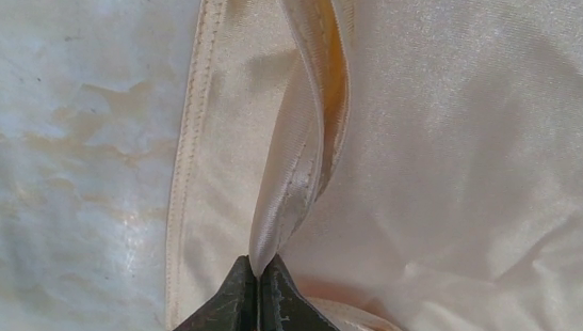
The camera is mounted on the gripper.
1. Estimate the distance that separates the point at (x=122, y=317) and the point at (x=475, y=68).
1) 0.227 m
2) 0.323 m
1
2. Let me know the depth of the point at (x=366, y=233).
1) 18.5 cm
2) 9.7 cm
1
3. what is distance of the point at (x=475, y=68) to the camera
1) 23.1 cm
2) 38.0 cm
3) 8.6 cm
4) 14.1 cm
4
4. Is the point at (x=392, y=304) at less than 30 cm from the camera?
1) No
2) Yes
2
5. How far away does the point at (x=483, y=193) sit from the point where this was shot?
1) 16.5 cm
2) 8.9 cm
1
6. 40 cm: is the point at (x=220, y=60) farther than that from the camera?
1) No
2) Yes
1
